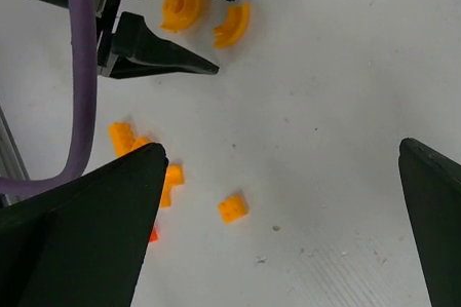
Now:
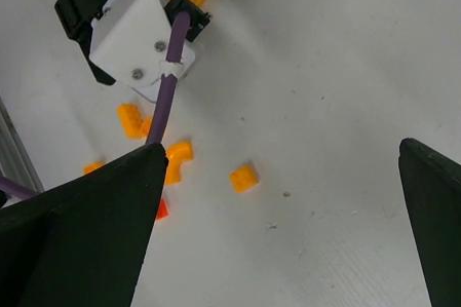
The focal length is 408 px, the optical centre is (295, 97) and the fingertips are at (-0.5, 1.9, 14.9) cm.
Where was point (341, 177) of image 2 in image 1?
[333, 213]
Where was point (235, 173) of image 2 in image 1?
[224, 203]
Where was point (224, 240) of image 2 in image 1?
[212, 271]
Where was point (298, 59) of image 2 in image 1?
[291, 85]
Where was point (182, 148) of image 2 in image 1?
[172, 172]
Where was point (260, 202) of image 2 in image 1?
[248, 235]
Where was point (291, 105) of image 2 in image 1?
[283, 134]
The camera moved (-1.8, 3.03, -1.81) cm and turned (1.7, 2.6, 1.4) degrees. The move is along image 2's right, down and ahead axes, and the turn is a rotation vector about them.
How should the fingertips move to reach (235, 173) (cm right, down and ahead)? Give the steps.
Same point in image 1: (224, 203)
Lens distortion: small
Without the rotation = (224, 203) rotated by (-1.7, -2.6, -1.4) degrees = (207, 219)
Shift in y = 219 - 173 = 46 px
Pixels from centre = 219 - 97 = 122 px
Depth = (focal length × move down - pixels from centre × move ahead) / shift = (408 × 3.03 - 122 × (-1.81)) / 46 = (1236.24 - (-220.82)) / 46 = 1457.06 / 46 = 31.7 cm
Right of the camera = (x - centre x) × depth / focal length = (235 - 295) × 31.7 / 408 = -4.7 cm
Down from the camera = (y - centre y) × depth / focal length = (173 - 97) × 31.7 / 408 = 5.9 cm
Offset = (right, down, depth) - fingertips = (-4.7, 5.9, 31.7) - (-0.5, 1.9, 14.9) = (-4.2, 4.0, 16.8) cm
Is that point where the fingertips would close? no
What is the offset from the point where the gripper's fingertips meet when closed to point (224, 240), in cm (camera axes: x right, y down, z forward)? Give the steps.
Same point in image 1: (212, 271)
Lens distortion: small
Without the rotation = (212, 271) rotated by (-1.7, -2.6, -1.4) degrees = (196, 290)
Shift in y = 290 - 240 = 50 px
Pixels from centre = 290 - 97 = 193 px
Depth = (focal length × move down - pixels from centre × move ahead) / shift = (408 × 3.03 - 193 × (-1.81)) / 50 = (1236.24 - (-349.33)) / 50 = 1585.57 / 50 = 31.7 cm
Right of the camera ≈ -5.6 cm
Down from the camera ≈ 11.3 cm
Offset = (right, down, depth) - fingertips = (-5.6, 11.3, 31.7) - (-0.5, 1.9, 14.9) = (-5.1, 9.4, 16.8) cm
Is that point where the fingertips would close? no
